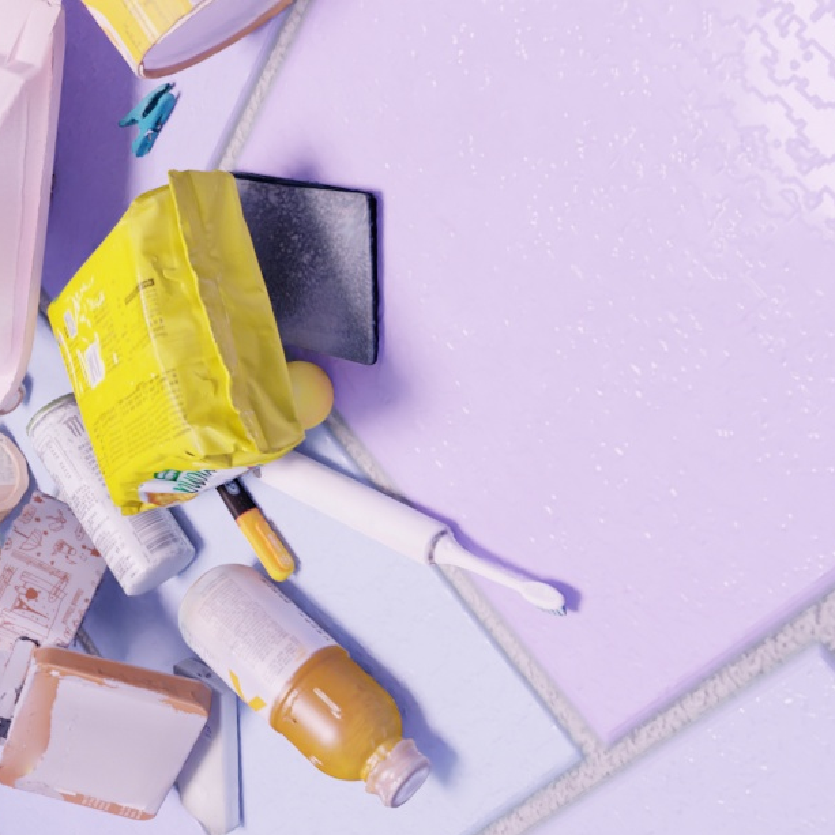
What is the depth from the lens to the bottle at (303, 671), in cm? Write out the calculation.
Edges: (194, 583), (417, 790)
Real size across the view ≈ 19.2 cm
Size in pixels = √((417 − 194)² + (790 − 583)²) = 304 px
Focal length ≈ 1250 px
Distance from the camera = focal length × real size ÷ size in pixels = 1250 × 19.2 ÷ 304 = 78.9 cm
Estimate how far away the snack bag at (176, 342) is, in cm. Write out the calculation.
Edges: (172, 172), (269, 464)
Real size across the view ≈ 18.0 cm
Size in pixels = √((269 − 172)² + (464 − 172)²) = 308 px
Distance from the camera = focal length × real size ÷ size in pixels = 1250 × 18.0 ÷ 308 = 73.1 cm
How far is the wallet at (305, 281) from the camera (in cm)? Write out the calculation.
Edges: (305, 181), (305, 353)
Real size across the view ≈ 9.8 cm
Size in pixels = 353 − 181 = 172 px
Distance from the camera = focal length × real size ÷ size in pixels = 1250 × 9.8 ÷ 172 = 71.2 cm
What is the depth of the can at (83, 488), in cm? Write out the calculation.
Edges: (44, 406), (168, 580)
Real size across the view ≈ 15.3 cm
Size in pixels = √((168 − 44)² + (580 − 406)²) = 214 px
Distance from the camera = focal length × real size ÷ size in pixels = 1250 × 15.3 ÷ 214 = 89.4 cm
